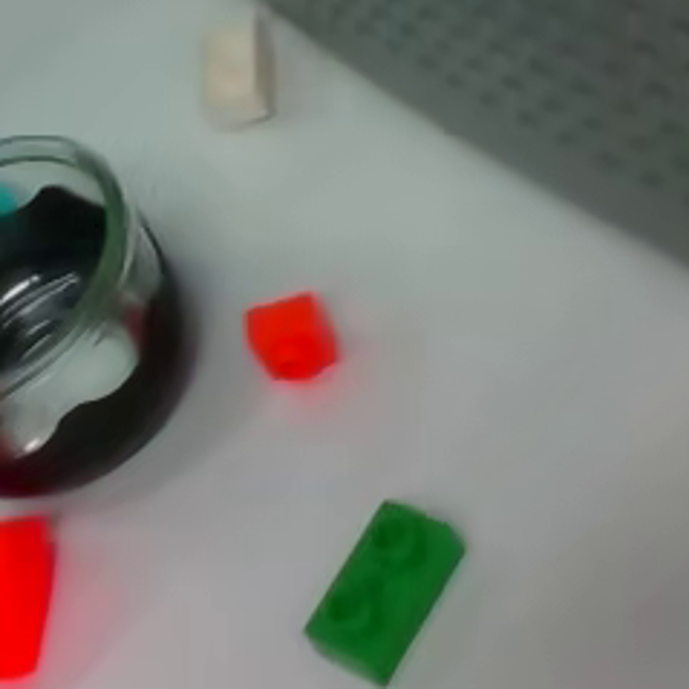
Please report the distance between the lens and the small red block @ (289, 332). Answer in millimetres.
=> 379 millimetres
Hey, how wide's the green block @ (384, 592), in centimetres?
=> 1.8 centimetres
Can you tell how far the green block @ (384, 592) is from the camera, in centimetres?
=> 33.6 centimetres
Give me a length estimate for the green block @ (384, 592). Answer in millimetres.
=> 33 millimetres
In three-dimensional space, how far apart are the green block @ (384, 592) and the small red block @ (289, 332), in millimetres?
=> 63 millimetres
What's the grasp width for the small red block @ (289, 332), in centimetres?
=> 1.8 centimetres
